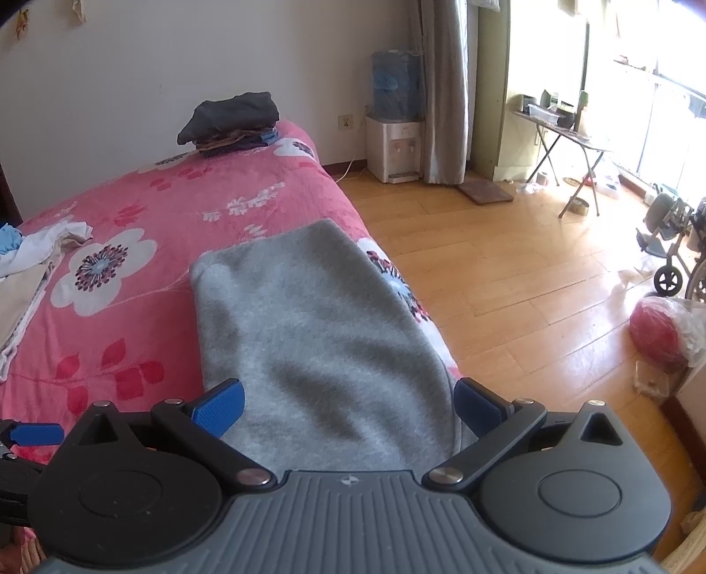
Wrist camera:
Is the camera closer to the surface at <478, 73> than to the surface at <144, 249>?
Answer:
no
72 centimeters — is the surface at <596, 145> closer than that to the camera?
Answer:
no
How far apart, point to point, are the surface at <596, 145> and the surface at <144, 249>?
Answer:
169.4 centimeters
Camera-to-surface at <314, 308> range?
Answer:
33.0 centimeters
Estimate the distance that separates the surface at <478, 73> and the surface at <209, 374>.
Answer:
188.3 centimeters
